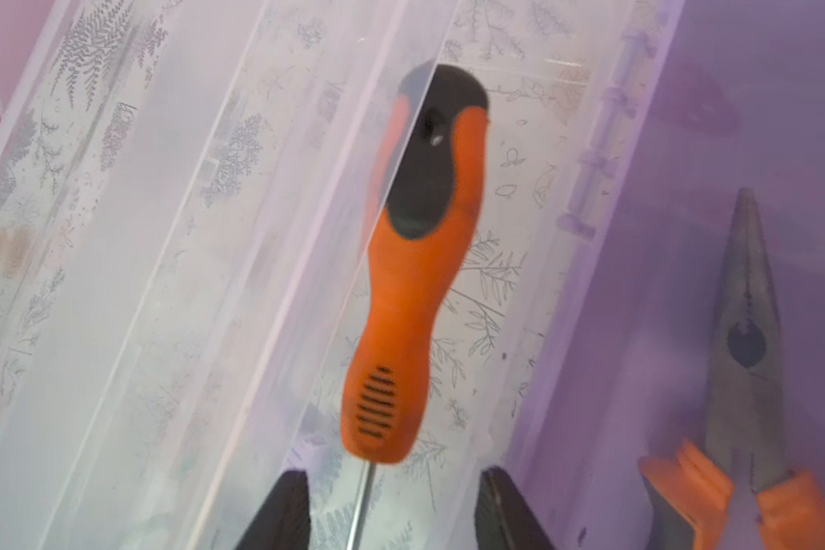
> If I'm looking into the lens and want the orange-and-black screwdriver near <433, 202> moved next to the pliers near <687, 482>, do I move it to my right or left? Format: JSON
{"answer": "left"}
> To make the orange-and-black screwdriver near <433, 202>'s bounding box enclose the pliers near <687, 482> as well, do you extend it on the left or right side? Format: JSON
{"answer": "right"}
